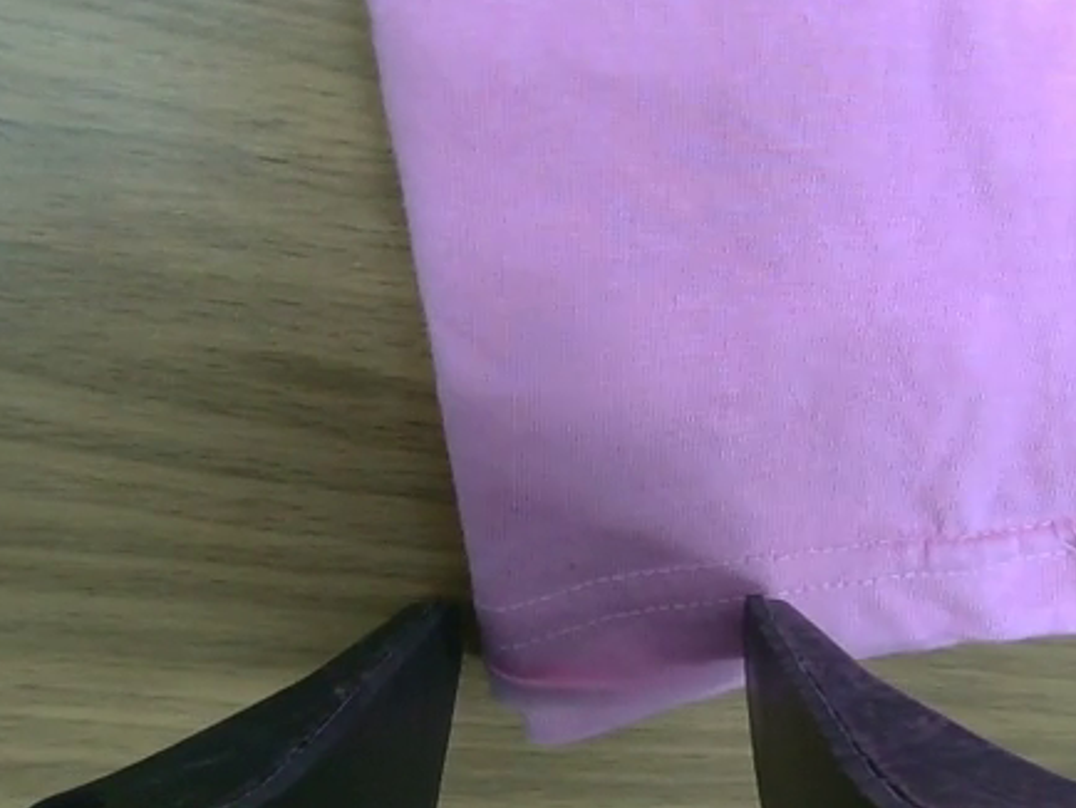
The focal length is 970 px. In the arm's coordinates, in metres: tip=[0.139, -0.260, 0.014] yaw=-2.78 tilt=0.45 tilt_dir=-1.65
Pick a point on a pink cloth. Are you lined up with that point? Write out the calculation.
Pink cloth: at (923, 276)
Where the gripper would land: (596, 612)
Gap right in the picture ≈ 0.049 m
Gap up in the picture ≈ 0.050 m
Picture right, in the arm's axes = (cos(yaw), sin(yaw)) = (cos(-2.78), sin(-2.78)) = (-0.935, -0.354)
Picture up, in the arm's axes = (-sin(yaw), cos(yaw)) = (0.354, -0.935)
Move = gap right * picture right + gap up * picture up = 0.049 * (-0.935, -0.354) + 0.050 * (0.354, -0.935) = (-0.028, -0.064) m
New position = tip + move = (0.139, -0.260) + (-0.028, -0.064) = (0.111, -0.324) m
Distance to move = sqrt((-0.028)^2 + (-0.064)^2) = 0.070 m
Lined up (within 0.02 m)? 0.070 >= 0.02, so no
